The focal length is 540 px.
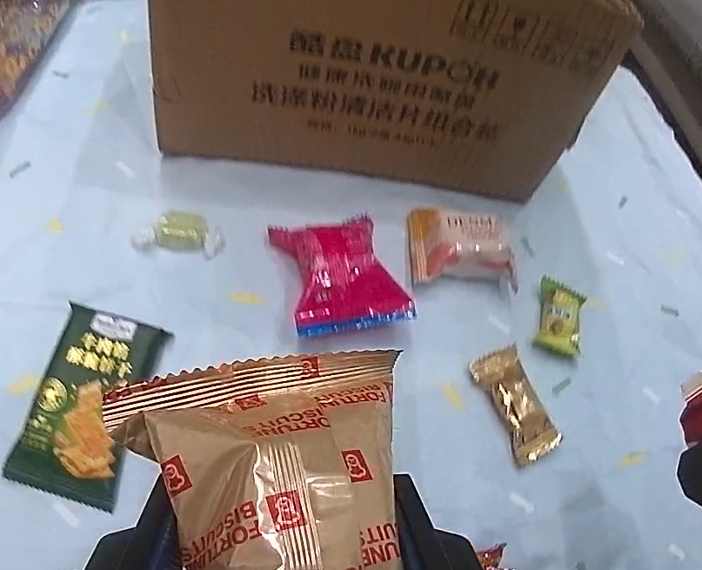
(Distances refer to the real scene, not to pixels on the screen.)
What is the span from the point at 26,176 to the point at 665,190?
47.5 centimetres

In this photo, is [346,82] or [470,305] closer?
[346,82]

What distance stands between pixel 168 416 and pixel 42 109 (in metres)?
0.304

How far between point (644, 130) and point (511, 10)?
0.296 m

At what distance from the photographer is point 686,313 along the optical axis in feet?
1.067

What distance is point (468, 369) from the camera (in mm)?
264

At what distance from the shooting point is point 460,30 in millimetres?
227

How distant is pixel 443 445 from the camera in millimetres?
240

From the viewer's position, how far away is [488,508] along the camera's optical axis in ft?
0.747

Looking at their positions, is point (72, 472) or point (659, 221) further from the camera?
point (659, 221)

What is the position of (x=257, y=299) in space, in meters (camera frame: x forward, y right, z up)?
(0.259, -0.046, -0.007)

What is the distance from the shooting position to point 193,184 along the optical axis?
29.0 centimetres

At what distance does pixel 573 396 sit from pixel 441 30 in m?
0.197

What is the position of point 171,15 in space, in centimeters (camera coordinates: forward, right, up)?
(21.3, -7.7, 12.6)

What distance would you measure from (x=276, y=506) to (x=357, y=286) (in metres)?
0.165

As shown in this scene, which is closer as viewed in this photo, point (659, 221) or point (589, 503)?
point (589, 503)

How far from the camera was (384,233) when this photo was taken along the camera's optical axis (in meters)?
0.299

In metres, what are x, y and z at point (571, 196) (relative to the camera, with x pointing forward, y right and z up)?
(0.356, 0.158, 0.066)

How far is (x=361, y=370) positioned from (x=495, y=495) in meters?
0.155

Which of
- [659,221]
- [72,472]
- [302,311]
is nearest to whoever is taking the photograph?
[72,472]

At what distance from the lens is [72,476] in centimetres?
18.9

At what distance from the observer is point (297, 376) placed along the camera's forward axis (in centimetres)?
11.2

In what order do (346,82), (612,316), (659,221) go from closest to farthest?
(346,82) → (612,316) → (659,221)
